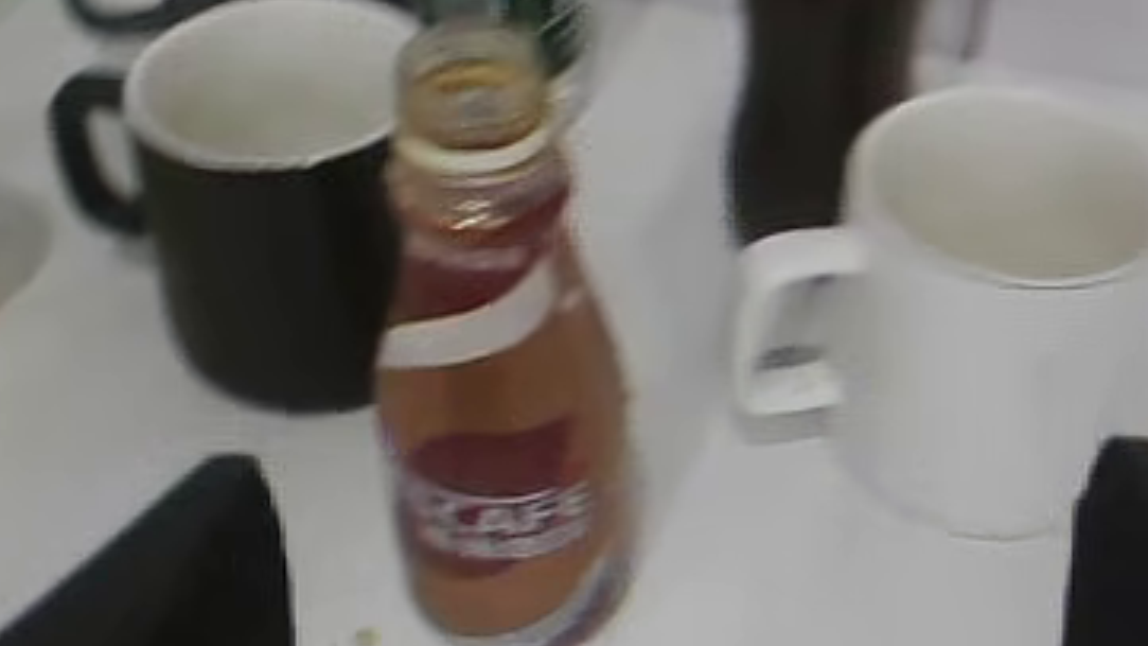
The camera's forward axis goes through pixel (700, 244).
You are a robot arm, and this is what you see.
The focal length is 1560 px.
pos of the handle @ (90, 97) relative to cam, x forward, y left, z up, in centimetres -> (43.2, 16.8, 4.1)
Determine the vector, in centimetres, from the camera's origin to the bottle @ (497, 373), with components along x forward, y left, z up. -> (29.6, 3.9, -2.5)
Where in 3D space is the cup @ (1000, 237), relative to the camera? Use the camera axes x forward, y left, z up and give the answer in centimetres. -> (39.1, -7.5, 0.2)
